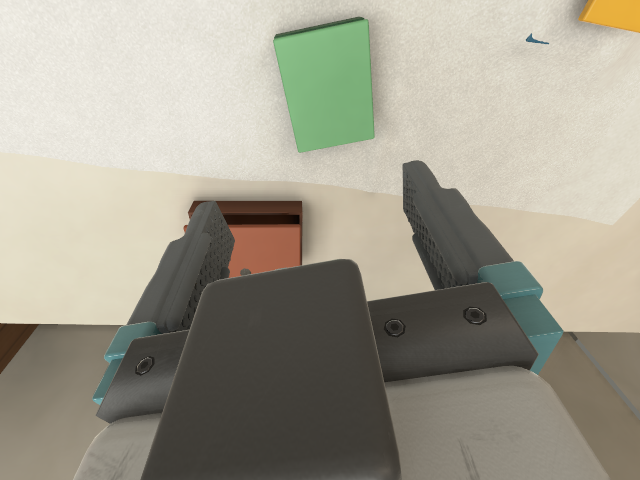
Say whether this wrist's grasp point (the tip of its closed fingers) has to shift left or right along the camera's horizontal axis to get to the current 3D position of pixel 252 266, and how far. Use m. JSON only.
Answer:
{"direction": "left", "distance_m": 0.084}

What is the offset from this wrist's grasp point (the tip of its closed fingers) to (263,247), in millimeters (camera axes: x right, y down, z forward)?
(-65, 28, 208)

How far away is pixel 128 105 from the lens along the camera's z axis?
0.308 m

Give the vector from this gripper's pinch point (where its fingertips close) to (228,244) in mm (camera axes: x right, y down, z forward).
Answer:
(-45, 21, 1)

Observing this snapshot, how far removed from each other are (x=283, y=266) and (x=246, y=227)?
0.253ft

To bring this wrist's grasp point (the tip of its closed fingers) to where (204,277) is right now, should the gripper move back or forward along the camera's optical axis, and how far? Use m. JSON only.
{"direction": "back", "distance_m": 0.030}

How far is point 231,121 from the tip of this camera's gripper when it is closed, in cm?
22.1

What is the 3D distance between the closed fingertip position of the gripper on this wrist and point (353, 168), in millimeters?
228

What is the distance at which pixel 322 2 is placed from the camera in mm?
265

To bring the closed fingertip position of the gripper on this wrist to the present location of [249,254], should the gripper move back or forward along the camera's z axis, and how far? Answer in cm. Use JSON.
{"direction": "forward", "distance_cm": 21.5}

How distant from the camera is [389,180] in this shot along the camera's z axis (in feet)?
1.256

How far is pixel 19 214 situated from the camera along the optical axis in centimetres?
38.0

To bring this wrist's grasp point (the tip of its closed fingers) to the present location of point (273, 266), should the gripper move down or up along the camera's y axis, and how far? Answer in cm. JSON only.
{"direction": "down", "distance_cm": 5.3}

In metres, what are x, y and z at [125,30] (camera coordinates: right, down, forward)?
(-0.176, -0.190, 0.269)

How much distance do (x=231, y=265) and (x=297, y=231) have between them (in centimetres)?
10.2

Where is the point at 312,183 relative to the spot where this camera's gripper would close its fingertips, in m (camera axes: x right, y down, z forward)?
(-0.005, -0.053, 0.222)

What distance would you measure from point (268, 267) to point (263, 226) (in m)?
0.068

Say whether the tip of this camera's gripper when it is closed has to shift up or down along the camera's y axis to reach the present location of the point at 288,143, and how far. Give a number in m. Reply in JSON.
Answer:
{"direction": "up", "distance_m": 0.093}

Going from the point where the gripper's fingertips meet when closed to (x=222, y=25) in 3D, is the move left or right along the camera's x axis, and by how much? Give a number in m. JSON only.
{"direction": "left", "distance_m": 0.085}

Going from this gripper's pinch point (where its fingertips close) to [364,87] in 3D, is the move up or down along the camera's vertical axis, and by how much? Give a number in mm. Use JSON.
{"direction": "up", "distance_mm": 121}
